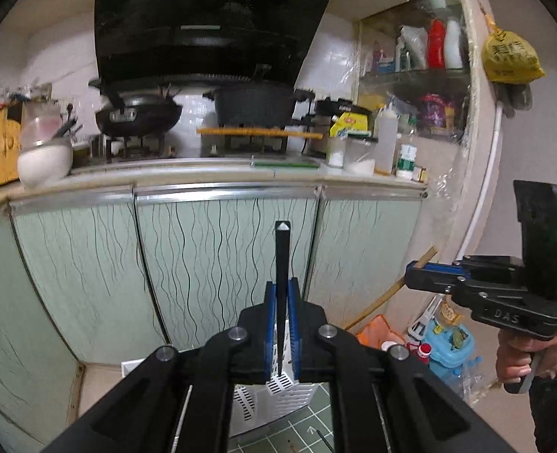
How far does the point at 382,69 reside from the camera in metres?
0.839

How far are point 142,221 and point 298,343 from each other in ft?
1.656

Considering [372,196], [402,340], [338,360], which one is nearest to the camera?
[338,360]

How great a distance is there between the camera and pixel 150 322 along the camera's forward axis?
0.571 metres

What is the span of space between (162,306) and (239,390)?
466 mm

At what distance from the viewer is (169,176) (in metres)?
0.454

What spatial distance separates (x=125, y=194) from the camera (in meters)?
0.427

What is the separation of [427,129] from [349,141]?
0.381 meters

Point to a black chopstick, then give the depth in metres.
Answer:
[282, 253], 0.103 metres

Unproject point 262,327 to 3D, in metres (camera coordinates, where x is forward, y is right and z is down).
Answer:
(0.086, -0.006, 0.040)

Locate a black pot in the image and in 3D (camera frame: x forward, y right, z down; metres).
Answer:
[252, 104], at (0.646, -0.081, -0.380)

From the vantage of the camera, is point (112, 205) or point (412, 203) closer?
point (112, 205)

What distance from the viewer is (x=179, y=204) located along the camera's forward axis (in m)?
0.479

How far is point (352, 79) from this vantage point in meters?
1.011

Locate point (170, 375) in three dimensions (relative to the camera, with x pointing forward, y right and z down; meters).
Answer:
(0.055, -0.034, 0.046)

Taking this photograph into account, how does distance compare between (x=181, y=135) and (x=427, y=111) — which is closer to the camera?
(x=427, y=111)

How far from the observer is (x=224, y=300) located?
619 millimetres

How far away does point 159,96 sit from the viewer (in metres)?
0.554

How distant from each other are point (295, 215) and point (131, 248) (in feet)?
1.378
